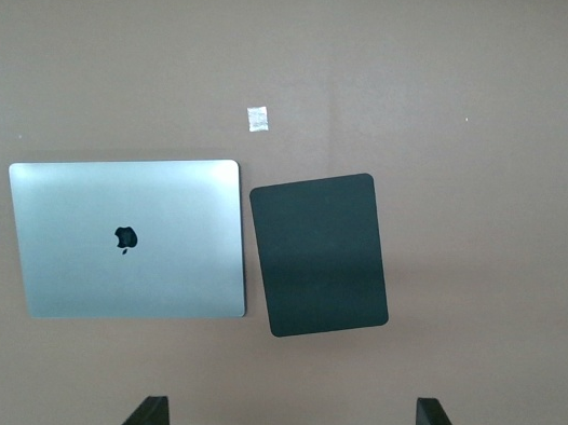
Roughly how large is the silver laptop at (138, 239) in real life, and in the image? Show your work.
Actual span ~ 30.5 cm
Opposite edges: (18, 241), (241, 238)
Apparent span = sqrt((241 - 18)**2 + (241 - 238)**2) = 223 px
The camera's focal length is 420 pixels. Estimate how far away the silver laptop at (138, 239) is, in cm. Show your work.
Depth = focal length * actual span / apparent span = 420 * 30.5 / 223 = 57.4 cm
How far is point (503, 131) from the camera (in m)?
0.53
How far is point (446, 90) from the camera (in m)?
0.52
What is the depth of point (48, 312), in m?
0.58
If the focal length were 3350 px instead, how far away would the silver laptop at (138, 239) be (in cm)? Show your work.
Depth = focal length * actual span / apparent span = 3350 * 30.5 / 223 = 458.2 cm
